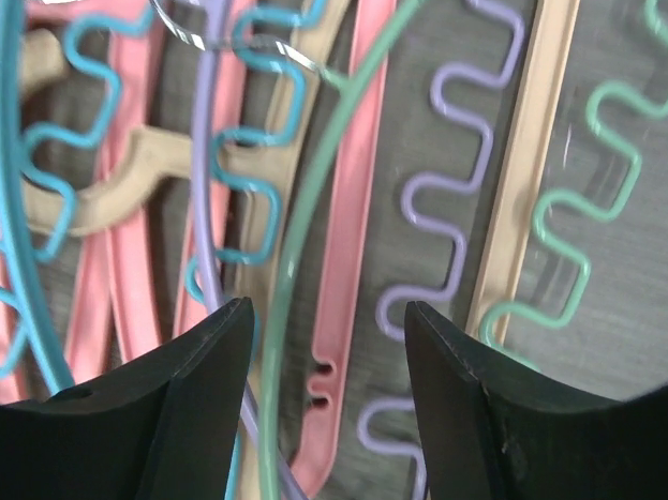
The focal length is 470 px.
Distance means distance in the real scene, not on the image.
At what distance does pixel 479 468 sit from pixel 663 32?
0.699ft

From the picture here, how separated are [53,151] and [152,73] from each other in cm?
5.8

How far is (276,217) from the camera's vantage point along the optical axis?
0.196m

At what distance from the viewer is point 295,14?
195 millimetres

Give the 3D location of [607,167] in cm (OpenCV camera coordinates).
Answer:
(11.7, -3.5, 19.8)

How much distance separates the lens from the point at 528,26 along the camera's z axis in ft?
0.651

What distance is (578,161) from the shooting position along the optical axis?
198mm

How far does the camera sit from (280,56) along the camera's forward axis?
0.198 meters

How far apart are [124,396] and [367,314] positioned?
13.9cm

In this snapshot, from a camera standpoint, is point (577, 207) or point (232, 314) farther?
point (577, 207)

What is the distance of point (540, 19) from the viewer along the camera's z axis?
19.3 cm

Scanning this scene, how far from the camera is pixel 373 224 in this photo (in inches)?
7.95

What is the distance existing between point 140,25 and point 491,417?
202 mm

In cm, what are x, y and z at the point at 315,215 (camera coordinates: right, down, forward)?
(-0.8, -1.5, 20.3)

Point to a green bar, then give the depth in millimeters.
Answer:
[285,260], 197 millimeters

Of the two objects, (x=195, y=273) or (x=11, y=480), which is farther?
(x=195, y=273)

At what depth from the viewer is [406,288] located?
0.201 metres

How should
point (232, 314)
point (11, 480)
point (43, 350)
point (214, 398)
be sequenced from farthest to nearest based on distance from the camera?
1. point (43, 350)
2. point (232, 314)
3. point (214, 398)
4. point (11, 480)
